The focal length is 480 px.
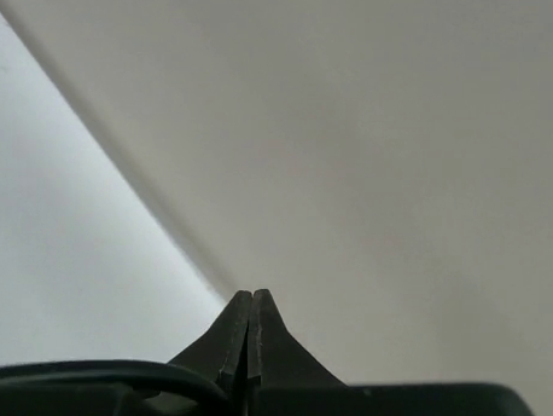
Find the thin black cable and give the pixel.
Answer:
(62, 370)

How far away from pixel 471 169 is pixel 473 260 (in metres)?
0.095

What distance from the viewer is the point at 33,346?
458mm

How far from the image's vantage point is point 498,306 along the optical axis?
483 mm

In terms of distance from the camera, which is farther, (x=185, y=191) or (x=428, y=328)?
(x=185, y=191)

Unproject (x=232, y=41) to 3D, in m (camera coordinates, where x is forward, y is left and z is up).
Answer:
(0.500, 0.045, 0.170)

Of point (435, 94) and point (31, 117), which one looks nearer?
point (435, 94)

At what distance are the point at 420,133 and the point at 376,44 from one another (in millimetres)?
90

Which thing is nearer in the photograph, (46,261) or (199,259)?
(46,261)

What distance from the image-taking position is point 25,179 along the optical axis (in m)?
0.537

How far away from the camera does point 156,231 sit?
0.626 meters

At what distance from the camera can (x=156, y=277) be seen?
1.942ft

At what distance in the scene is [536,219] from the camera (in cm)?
43.1

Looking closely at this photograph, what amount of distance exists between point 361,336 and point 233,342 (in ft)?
1.686

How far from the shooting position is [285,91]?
0.496 metres

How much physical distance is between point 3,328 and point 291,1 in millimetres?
415

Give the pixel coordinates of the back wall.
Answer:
[425,188]

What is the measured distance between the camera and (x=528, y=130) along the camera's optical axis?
0.406m

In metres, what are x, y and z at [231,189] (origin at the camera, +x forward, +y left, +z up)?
(0.581, 0.055, 0.022)
